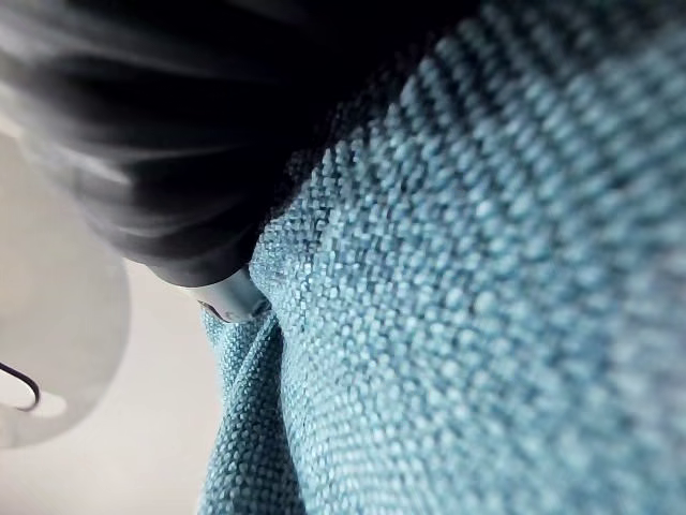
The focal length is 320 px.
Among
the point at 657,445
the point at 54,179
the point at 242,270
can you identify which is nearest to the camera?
the point at 657,445

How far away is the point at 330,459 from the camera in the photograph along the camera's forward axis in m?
0.062

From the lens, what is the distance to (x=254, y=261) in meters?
0.074

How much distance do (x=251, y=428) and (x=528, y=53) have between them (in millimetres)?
84

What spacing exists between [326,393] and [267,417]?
21mm

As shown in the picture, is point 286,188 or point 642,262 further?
point 286,188

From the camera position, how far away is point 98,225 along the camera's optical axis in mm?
62

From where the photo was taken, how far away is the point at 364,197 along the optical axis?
0.180ft

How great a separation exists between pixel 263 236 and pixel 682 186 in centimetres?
6.3

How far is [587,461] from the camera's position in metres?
0.036

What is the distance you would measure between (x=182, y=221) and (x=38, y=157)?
0.023m

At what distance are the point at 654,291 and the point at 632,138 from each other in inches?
0.69

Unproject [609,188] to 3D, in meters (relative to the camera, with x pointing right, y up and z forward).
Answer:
(0.032, 0.009, 0.037)

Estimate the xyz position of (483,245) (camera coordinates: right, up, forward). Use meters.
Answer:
(0.020, 0.003, 0.043)

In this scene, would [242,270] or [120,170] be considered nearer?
[120,170]

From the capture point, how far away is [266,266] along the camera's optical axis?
7.1 centimetres

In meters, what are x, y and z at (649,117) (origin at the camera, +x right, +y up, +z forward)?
(0.036, 0.017, 0.036)

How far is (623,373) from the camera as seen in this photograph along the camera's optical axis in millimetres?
35

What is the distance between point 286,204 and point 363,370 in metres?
0.035

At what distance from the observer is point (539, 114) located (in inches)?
1.63

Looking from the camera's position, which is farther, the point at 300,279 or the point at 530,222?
the point at 300,279

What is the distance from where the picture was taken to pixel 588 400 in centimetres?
3.7

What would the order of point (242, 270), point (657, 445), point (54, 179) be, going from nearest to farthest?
1. point (657, 445)
2. point (54, 179)
3. point (242, 270)
